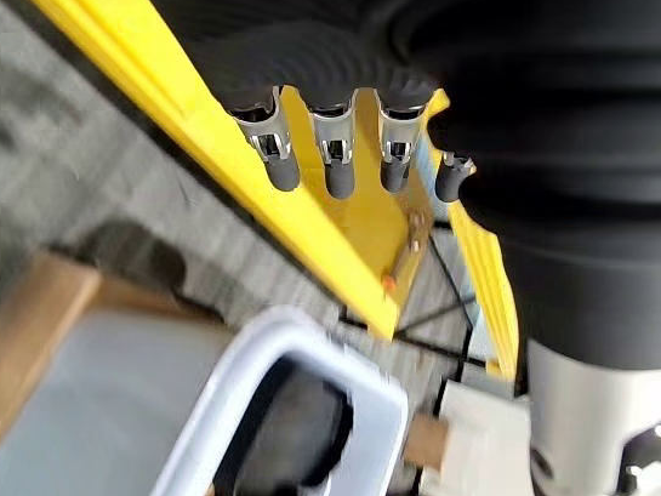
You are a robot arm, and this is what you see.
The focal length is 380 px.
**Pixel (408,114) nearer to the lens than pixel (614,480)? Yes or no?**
No

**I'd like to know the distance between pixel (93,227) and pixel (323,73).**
71.4 cm

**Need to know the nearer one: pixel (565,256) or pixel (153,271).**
Pixel (565,256)

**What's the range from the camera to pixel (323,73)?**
8.6 cm

